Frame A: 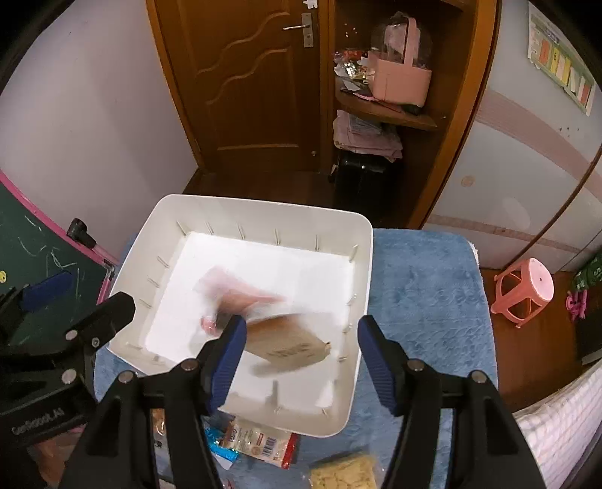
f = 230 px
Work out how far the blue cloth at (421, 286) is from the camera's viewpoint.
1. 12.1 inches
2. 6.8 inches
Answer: 1
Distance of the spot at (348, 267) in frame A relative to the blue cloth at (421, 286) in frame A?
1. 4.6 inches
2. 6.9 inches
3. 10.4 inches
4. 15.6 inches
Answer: 1
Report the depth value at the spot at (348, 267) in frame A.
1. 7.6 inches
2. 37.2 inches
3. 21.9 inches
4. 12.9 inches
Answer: 4
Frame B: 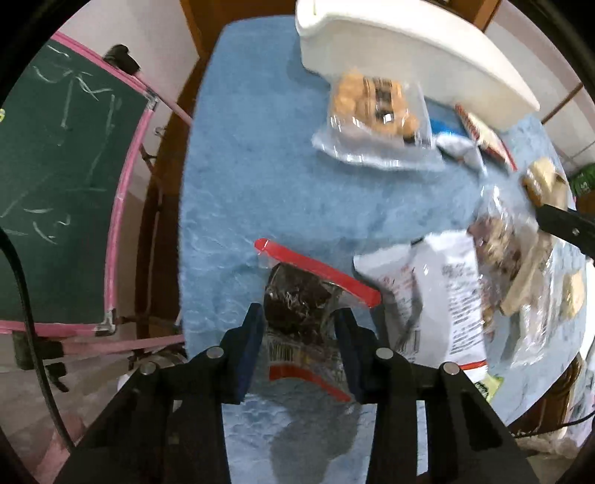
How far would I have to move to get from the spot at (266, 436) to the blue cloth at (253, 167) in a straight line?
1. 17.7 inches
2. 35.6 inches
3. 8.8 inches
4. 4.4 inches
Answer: 3
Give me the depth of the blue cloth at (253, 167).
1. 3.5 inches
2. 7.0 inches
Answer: 2
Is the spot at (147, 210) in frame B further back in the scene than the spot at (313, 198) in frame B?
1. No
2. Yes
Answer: 2
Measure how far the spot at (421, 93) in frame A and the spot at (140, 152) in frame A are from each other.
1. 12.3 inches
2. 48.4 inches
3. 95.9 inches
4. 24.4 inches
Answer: 2
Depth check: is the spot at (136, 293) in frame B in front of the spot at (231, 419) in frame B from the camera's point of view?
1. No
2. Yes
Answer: 1
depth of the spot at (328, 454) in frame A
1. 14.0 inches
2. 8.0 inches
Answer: 2
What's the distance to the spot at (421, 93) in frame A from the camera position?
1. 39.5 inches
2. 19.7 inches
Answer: 2
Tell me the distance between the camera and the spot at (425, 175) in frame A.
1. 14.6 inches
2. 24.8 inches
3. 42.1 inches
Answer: 2
